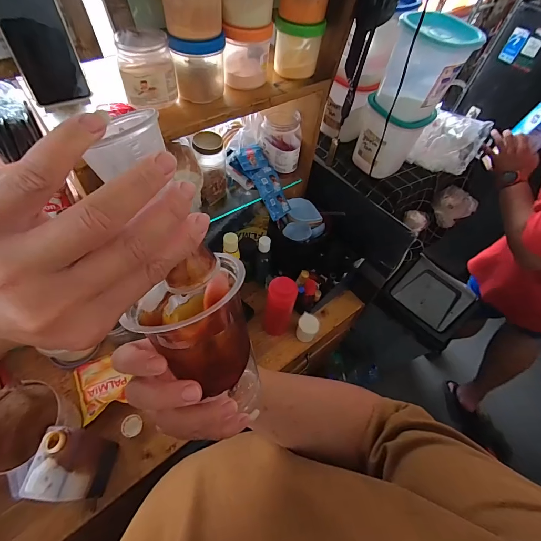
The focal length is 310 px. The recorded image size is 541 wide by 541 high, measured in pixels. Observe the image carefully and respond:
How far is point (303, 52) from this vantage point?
22.54 inches

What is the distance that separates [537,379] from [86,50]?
1890 mm

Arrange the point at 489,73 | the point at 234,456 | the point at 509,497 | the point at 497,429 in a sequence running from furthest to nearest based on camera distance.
1. the point at 497,429
2. the point at 489,73
3. the point at 234,456
4. the point at 509,497

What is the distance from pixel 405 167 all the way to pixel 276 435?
738 mm

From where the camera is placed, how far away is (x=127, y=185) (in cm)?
13.5

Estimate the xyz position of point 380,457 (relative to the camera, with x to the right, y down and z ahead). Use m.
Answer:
(0.109, 0.185, 0.325)

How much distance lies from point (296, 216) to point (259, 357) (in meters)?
0.37

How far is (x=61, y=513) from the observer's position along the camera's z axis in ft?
1.90

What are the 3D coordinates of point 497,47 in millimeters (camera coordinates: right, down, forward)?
(987, -975, 1333)

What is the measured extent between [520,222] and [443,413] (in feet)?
3.58

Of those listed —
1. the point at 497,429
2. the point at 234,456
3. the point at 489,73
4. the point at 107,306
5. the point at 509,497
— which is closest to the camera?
the point at 107,306

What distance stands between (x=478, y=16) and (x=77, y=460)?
221.0cm

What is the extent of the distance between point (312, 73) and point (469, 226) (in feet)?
4.20

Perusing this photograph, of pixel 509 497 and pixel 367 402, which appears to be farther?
pixel 367 402

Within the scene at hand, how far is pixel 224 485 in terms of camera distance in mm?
343

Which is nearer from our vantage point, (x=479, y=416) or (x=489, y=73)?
(x=489, y=73)

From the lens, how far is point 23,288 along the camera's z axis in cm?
13.0

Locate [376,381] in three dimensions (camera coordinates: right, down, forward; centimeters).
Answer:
(44.7, 46.8, 136.4)

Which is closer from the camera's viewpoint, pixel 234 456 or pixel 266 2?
pixel 234 456

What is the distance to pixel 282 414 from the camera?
13.51 inches

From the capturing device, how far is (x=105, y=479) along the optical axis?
24.35 inches

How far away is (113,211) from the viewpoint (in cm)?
13.3

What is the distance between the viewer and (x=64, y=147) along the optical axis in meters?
0.12
